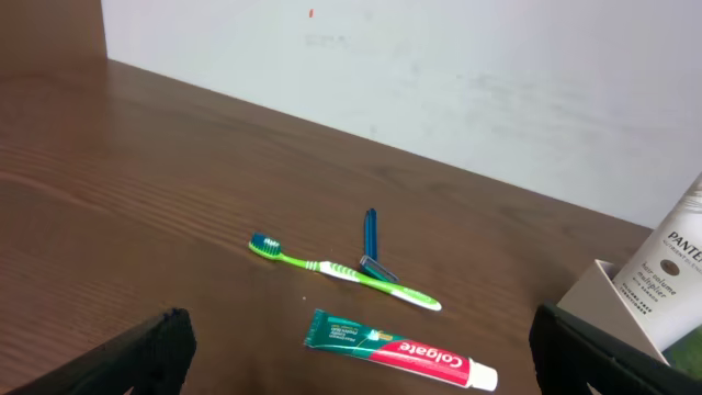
Query: If the white Pantene tube were packed so it is in the same image column as the toothpaste, would that mean pushing it right?
[a] yes [b] no
Result: [b] no
Query: After a horizontal flip of the image, would the toothpaste sit on the left side of the white Pantene tube?
[a] no [b] yes
Result: [a] no
